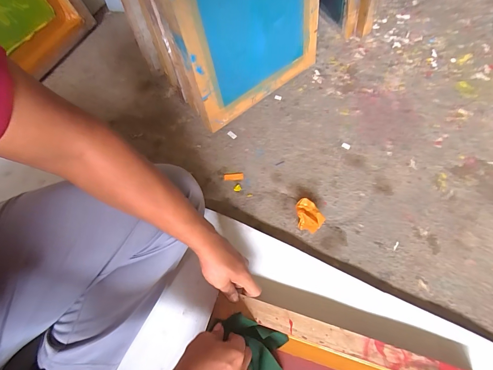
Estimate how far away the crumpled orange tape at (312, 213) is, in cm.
65.9
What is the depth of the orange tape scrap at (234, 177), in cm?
70.1
